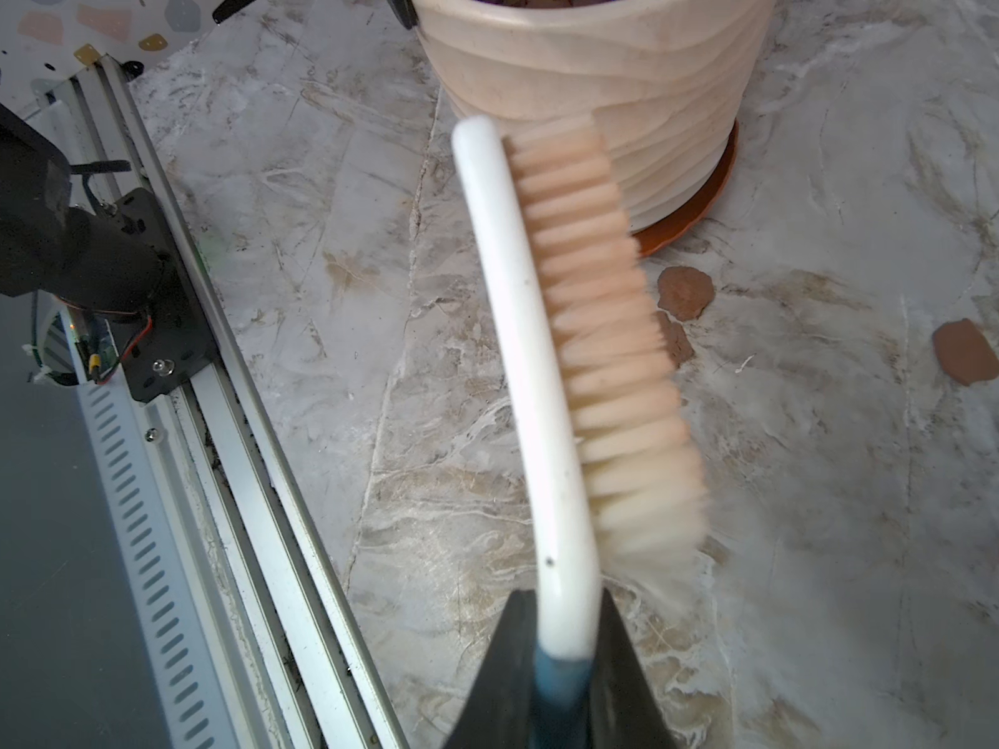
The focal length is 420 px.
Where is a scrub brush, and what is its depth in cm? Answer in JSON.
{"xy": [614, 466], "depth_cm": 7.0}
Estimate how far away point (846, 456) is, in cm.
26.8
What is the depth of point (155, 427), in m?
0.332
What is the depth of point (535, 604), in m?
0.087
